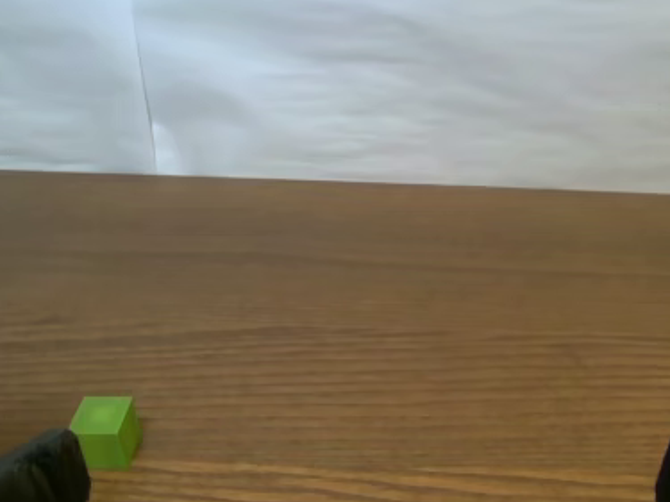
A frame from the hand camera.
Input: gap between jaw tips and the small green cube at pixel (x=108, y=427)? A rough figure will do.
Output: 10 inches from the fingertips.
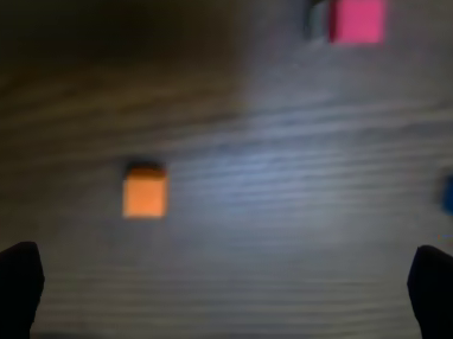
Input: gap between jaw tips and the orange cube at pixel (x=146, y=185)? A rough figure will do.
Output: 7 inches from the fingertips.
